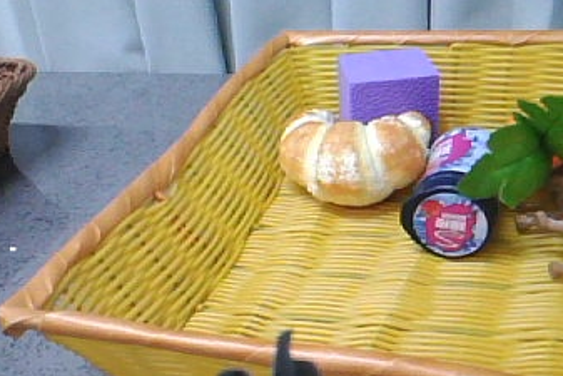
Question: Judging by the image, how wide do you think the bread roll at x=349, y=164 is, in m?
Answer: 0.052 m.

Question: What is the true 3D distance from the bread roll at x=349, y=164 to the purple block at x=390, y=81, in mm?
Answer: 72 mm.

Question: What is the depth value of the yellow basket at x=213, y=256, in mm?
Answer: 466 mm.

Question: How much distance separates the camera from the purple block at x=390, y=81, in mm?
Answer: 528 mm.

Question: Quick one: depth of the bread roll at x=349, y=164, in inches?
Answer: 19.4 in.

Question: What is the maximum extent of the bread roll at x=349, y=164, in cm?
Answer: 9.1 cm.

